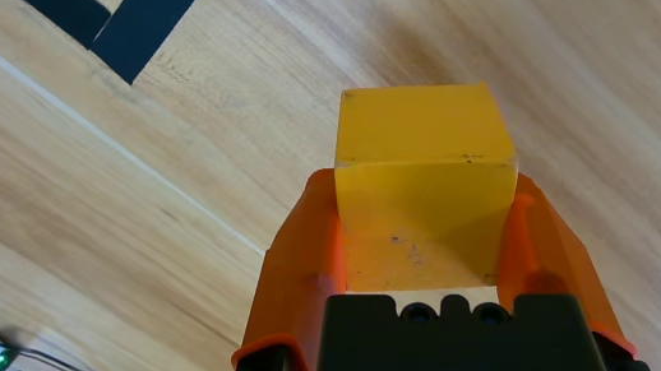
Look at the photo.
**I'd like to know the width of the yellow cube @ 428,184. Use mm. Leave out the unit.**
42

